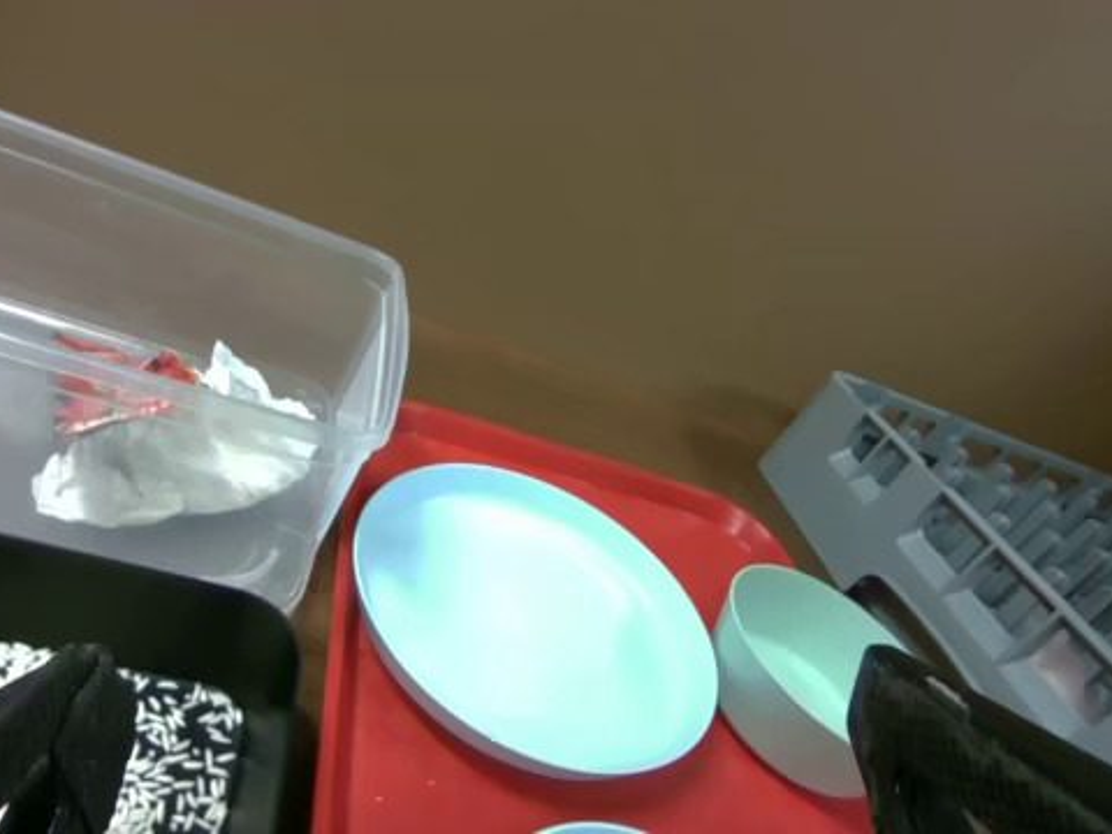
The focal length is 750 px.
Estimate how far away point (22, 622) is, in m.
0.251
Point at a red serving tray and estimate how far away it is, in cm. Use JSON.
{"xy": [406, 784], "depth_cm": 26.8}
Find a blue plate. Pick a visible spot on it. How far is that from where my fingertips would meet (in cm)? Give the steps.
Where the fingertips would meet: pixel (485, 685), depth ≈ 9.5 cm
Blue plate: pixel (533, 624), depth ≈ 36.3 cm
Forward = object depth - fingertip depth = 36.3 - 9.5 = 26.8 cm
Right of the fingertips ≈ 2.1 cm
Down from the fingertips ≈ 6.5 cm
Distance = sqrt(forward^2 + right^2 + down^2) = sqrt(26.8^2 + 2.1^2 + 6.5^2) = 27.7 cm
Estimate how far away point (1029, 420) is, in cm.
75.3
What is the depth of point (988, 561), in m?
0.446
